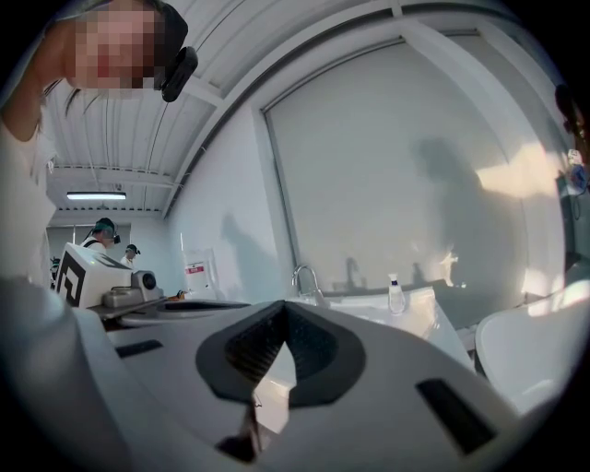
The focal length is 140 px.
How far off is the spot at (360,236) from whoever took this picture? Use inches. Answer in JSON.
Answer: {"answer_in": 27}
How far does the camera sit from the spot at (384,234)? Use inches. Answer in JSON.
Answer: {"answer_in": 24}
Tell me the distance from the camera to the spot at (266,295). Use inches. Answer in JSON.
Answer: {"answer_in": 35}
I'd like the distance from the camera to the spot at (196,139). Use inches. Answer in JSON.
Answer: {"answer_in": 49}
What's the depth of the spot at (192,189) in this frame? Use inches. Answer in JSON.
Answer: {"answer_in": 69}
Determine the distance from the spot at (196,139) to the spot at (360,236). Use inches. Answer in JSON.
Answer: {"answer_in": 76}
